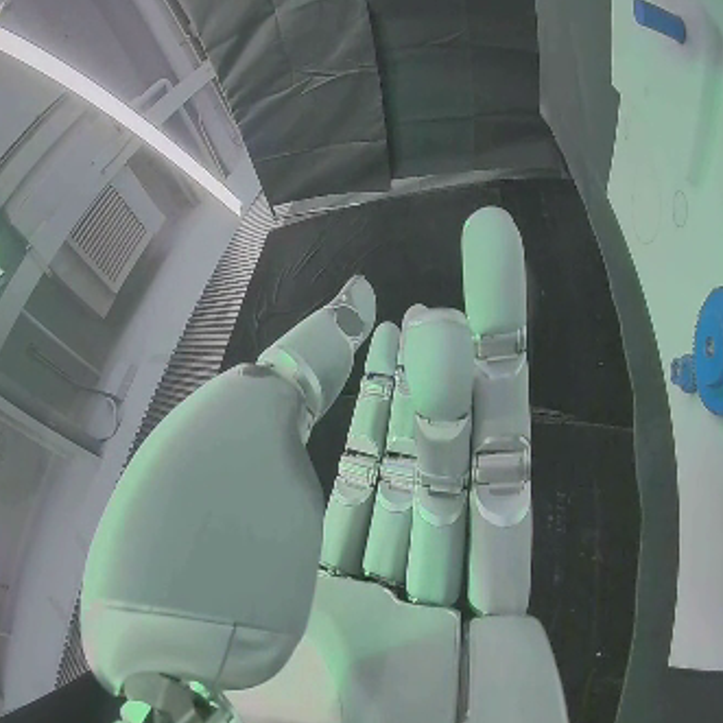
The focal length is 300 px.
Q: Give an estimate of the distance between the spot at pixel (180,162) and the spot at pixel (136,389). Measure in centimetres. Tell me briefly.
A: Somewhere around 97.0 centimetres.
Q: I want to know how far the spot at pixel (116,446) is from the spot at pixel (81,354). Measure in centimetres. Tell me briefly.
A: The distance is about 58.4 centimetres.
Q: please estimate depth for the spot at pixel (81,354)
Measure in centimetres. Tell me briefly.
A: The camera is 115.0 centimetres from the spot at pixel (81,354).
